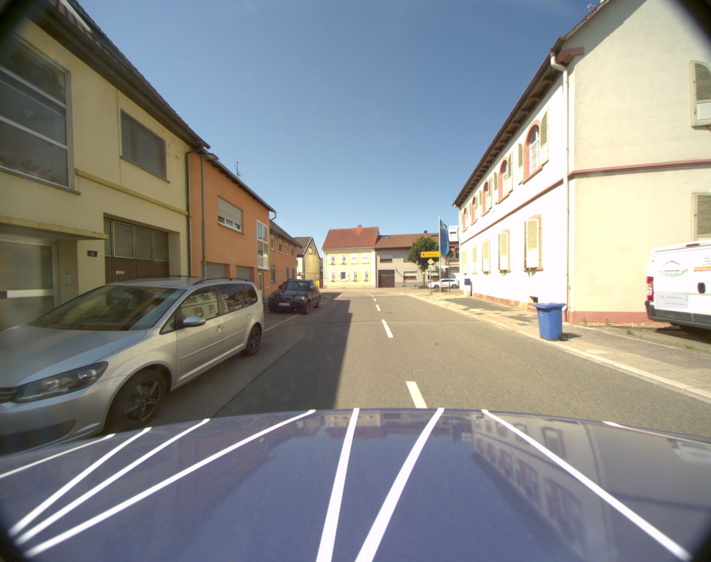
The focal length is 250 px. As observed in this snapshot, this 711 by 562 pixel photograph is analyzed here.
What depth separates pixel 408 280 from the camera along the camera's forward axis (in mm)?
43208

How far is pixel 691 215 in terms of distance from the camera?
6898 mm

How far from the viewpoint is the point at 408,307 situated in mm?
15351

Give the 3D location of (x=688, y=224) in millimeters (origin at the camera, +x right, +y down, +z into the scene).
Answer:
(9161, -1636, 6898)

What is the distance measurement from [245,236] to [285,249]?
11635mm

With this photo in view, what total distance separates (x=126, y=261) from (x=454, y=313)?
41.7ft

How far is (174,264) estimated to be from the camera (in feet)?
28.9

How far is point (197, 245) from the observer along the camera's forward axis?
32.3 ft

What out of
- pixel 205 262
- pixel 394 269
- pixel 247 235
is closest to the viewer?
pixel 205 262

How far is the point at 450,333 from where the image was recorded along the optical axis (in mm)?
7706

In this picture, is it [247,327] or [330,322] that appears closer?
[247,327]

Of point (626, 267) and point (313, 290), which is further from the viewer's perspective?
point (313, 290)

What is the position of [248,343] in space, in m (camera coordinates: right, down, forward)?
(-2.25, 1.25, 5.19)

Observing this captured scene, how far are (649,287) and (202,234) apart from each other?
1378cm

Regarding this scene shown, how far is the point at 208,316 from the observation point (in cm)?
412

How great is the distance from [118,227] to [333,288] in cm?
3864

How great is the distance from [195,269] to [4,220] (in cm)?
530

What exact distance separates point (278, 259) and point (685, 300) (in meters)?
23.3

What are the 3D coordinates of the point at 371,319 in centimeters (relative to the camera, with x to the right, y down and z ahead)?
(66, 155, 1103)

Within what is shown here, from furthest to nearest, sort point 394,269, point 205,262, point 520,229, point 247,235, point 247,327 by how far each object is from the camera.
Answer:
point 394,269 → point 247,235 → point 520,229 → point 205,262 → point 247,327

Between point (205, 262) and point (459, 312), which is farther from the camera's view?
point (459, 312)

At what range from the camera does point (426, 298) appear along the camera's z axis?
20.7m

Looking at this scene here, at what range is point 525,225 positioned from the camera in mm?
10032
